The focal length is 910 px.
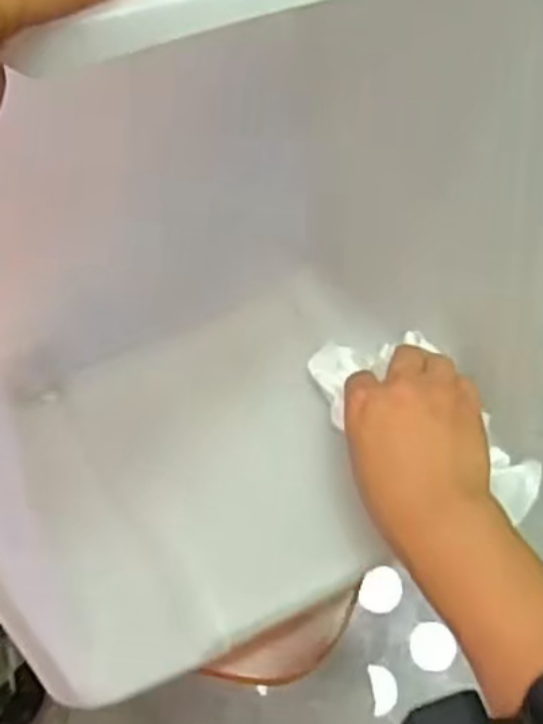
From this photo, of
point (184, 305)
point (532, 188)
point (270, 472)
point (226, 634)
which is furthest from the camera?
point (184, 305)

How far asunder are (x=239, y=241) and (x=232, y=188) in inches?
1.51

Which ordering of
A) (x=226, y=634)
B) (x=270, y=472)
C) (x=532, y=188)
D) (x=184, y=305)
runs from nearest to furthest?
1. (x=532, y=188)
2. (x=226, y=634)
3. (x=270, y=472)
4. (x=184, y=305)

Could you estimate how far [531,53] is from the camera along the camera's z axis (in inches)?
14.80

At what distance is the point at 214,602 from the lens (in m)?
0.542

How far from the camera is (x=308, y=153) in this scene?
2.075ft

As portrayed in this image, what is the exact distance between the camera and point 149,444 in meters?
0.603

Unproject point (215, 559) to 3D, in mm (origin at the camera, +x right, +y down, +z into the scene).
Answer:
(-32, 115, 556)

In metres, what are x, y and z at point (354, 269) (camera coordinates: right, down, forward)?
(0.059, -0.066, 0.648)

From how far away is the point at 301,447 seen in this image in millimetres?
593

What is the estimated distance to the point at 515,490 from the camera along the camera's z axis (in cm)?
51.7

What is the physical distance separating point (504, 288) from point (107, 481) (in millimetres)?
272

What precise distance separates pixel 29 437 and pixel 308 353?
0.191 meters

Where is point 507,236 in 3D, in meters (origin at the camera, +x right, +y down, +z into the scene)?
(0.121, -0.065, 0.460)

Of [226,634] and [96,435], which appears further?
[96,435]

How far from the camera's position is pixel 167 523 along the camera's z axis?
1.869 feet

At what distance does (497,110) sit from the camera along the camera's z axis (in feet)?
1.372

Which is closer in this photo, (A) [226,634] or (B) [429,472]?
(B) [429,472]

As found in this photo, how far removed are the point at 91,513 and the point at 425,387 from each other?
0.710 ft

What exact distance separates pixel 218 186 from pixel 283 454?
7.66 inches

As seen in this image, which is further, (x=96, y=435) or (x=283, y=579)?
(x=96, y=435)

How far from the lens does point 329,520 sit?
0.564m

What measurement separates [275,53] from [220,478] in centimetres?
28.5
